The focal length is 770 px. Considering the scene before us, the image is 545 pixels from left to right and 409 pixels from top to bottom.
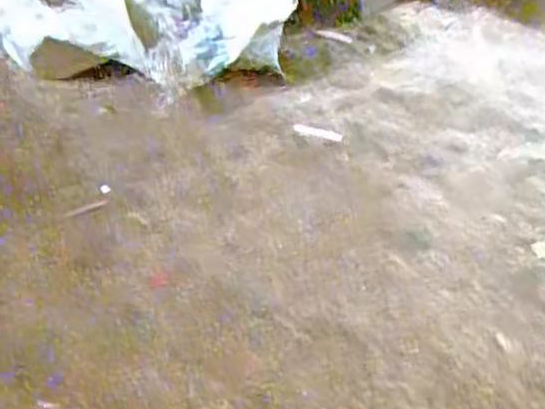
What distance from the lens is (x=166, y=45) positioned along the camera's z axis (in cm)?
107.2

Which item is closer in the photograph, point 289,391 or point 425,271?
point 289,391

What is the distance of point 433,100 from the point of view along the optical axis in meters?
1.252

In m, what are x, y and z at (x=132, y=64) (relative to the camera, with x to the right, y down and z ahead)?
(-0.205, -0.204, 1.105)

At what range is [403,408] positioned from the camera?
0.830 metres

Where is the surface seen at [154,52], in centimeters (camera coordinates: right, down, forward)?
(-16.9, -21.7, 108.2)

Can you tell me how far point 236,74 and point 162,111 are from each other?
13.0cm

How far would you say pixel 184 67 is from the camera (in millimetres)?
1105

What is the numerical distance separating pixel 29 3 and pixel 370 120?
539 mm

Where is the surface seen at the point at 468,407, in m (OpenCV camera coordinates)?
(0.210, 0.219, 0.839)

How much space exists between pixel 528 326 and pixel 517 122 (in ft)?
1.360

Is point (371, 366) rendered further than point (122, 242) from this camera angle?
No

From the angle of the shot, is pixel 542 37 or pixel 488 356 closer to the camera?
pixel 488 356

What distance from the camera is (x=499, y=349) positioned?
0.896 m

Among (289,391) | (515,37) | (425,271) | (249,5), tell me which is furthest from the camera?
(515,37)

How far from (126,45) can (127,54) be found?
0.015 m

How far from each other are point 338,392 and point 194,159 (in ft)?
1.741

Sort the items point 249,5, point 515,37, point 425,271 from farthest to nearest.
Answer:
point 515,37 → point 249,5 → point 425,271

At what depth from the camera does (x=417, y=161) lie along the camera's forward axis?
1.168 metres

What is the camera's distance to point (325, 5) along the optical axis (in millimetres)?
1415

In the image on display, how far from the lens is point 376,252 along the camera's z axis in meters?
1.025

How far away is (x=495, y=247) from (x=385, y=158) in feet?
0.767

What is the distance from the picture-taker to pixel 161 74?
1.113m
